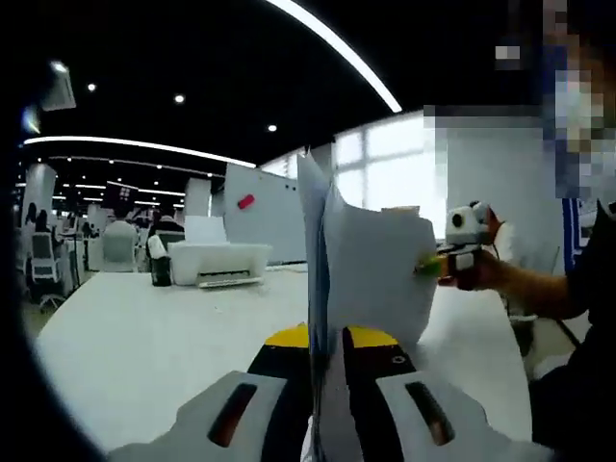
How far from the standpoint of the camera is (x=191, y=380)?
0.511 ft

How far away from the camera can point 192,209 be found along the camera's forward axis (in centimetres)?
443.8

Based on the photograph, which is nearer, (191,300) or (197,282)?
(191,300)

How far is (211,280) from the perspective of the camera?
64.8 cm

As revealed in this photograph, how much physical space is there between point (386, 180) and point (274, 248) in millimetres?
1879

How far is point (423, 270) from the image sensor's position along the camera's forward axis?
24.8cm

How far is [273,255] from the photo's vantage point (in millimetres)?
1290

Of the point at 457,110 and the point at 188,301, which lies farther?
the point at 457,110

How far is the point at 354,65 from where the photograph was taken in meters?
1.481

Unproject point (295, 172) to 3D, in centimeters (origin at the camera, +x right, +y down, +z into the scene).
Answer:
(-58.1, -113.4, 377.6)

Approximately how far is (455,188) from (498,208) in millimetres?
553

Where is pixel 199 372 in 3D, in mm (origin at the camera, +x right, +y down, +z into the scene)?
(-164, 184, 178)

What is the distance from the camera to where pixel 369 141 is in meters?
2.764

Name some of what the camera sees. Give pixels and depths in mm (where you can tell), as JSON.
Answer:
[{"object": "white table", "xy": [144, 337]}, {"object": "white printer", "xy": [217, 263], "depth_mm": 681}, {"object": "whiteboard", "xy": [260, 207], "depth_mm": 1217}, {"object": "dark bottle", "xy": [159, 263], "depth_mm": 519}]

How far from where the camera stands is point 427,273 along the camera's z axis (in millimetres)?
249

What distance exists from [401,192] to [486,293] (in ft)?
6.816

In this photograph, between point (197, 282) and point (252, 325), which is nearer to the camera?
point (252, 325)

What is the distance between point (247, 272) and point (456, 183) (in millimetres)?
2207
